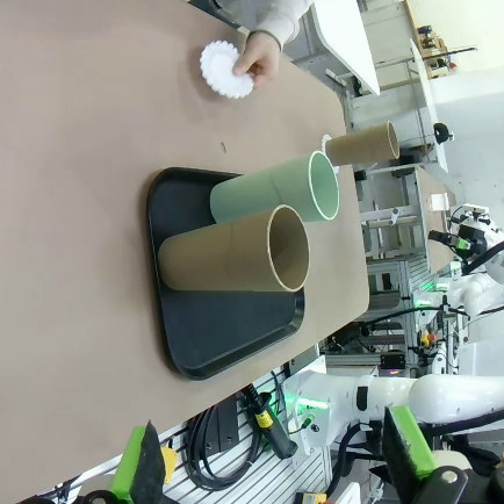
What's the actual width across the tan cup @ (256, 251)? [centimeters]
approximately 7.1 centimeters
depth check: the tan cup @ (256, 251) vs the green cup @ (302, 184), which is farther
the green cup
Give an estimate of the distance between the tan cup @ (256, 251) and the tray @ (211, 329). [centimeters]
approximately 19.7 centimeters
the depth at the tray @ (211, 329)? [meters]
approximately 0.548 meters
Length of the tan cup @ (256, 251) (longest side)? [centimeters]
approximately 16.7 centimeters
